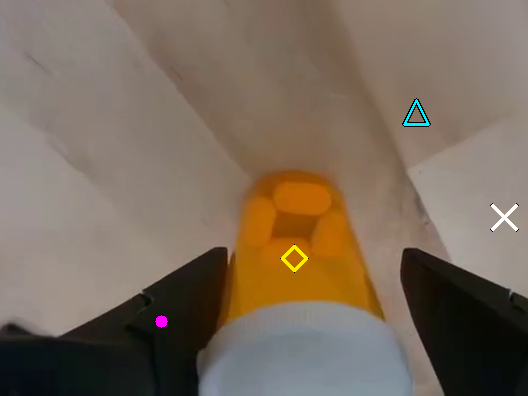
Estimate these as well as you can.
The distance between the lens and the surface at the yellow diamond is 9.2 centimeters.
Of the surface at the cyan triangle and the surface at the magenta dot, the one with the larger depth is the surface at the cyan triangle.
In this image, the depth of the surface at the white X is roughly 12.8 centimeters.
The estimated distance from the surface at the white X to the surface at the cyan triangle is 5.7 centimeters.
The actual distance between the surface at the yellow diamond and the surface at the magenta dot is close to 3.9 centimeters.
